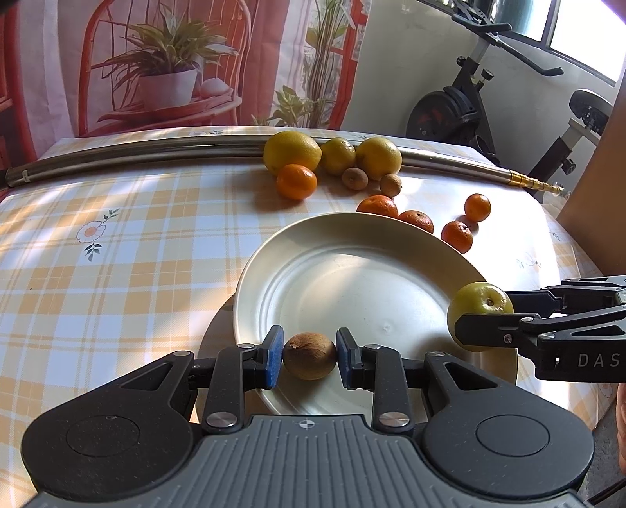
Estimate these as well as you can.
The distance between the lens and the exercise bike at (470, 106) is 95.9 cm.
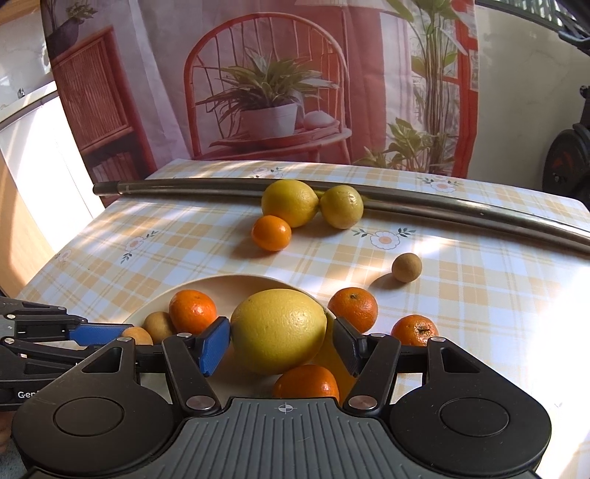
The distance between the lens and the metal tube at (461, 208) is 25.7 cm.
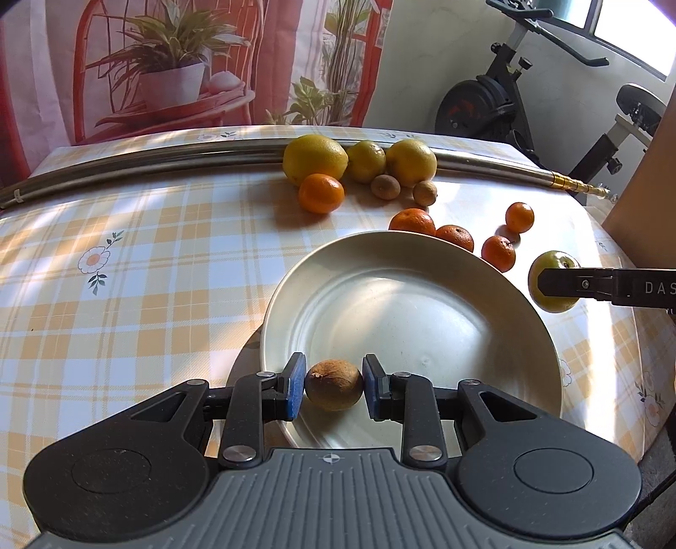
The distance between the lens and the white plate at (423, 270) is 23.8 cm.
